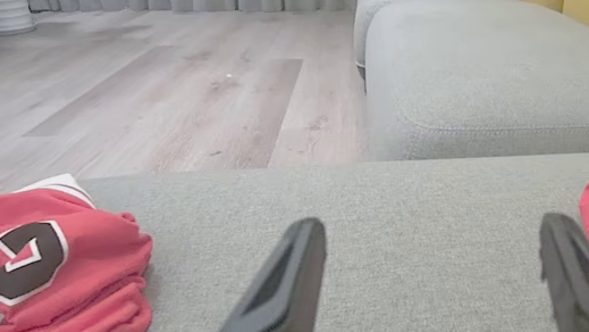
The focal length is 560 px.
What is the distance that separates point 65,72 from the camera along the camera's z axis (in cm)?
253.7

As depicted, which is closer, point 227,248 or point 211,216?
point 227,248

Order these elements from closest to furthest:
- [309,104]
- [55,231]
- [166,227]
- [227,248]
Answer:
[55,231] → [227,248] → [166,227] → [309,104]

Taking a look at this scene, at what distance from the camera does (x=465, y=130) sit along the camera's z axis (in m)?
0.710

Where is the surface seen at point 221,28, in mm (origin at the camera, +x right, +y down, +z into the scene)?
(-392, -776, 3346)

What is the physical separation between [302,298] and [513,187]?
1.276 feet

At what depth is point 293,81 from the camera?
2232 mm

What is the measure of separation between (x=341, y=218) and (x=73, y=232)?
0.173 m

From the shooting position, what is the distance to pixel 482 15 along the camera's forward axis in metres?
1.282

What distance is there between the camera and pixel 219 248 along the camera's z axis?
1.303ft

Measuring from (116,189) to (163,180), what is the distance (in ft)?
0.127

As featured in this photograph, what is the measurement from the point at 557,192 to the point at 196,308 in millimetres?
283

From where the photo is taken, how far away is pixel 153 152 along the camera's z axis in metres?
1.633

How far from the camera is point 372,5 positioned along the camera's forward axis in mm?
1853

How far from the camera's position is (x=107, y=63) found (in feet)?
8.628

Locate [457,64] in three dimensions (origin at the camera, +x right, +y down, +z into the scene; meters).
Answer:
(0.267, -0.170, 0.889)

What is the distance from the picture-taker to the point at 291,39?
299.3 cm

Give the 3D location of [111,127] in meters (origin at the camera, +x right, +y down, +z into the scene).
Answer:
(-0.538, -0.114, 1.854)

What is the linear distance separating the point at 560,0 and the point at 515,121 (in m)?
1.209

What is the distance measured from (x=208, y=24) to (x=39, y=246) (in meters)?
3.314

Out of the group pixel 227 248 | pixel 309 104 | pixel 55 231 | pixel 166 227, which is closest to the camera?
pixel 55 231

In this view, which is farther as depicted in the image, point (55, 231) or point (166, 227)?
point (166, 227)
